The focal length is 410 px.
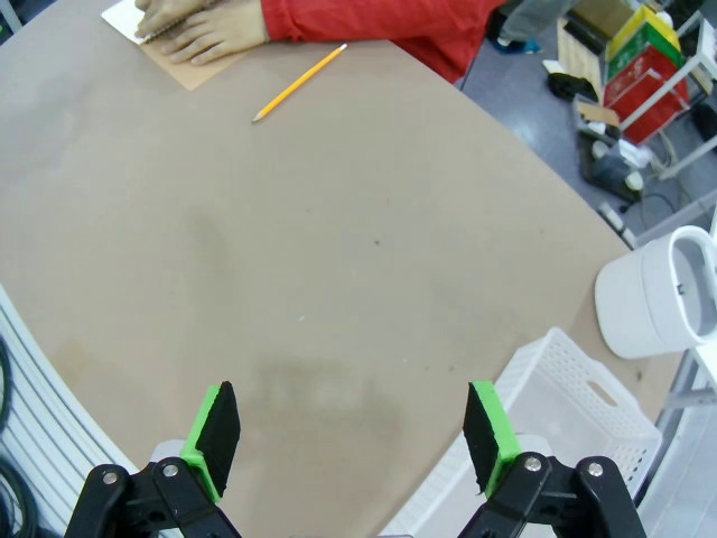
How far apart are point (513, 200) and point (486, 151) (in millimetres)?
72

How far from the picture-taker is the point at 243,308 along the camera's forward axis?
392mm

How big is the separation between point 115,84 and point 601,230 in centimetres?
68.8

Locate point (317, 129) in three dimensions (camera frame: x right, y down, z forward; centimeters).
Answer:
(-4.9, -17.6, 45.8)

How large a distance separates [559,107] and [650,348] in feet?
5.802

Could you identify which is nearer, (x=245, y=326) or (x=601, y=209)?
(x=245, y=326)

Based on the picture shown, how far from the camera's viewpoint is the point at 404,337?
0.410 m

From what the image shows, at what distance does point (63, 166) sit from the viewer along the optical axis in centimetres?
39.7

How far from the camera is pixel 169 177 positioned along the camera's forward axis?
415 millimetres

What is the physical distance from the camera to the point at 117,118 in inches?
16.69

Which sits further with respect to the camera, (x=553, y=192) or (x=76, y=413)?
(x=553, y=192)

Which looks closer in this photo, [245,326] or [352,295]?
[245,326]

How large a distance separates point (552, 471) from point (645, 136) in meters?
2.309

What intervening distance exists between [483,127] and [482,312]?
9.79 inches

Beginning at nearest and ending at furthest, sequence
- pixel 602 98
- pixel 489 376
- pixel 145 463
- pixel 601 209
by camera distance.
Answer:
pixel 145 463 → pixel 489 376 → pixel 601 209 → pixel 602 98

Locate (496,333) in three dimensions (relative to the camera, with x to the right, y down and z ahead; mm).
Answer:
(151, 60, 427)

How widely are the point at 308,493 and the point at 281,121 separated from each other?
40.8 centimetres

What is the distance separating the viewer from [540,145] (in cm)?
163.6

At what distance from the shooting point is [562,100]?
1.753m

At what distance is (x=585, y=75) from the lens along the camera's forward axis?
182.6cm

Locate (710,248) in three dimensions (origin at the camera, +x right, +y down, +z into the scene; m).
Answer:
(0.424, -0.037, 0.358)

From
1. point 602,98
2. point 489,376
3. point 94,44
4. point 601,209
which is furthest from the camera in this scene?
point 602,98

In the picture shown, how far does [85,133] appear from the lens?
41.2 cm
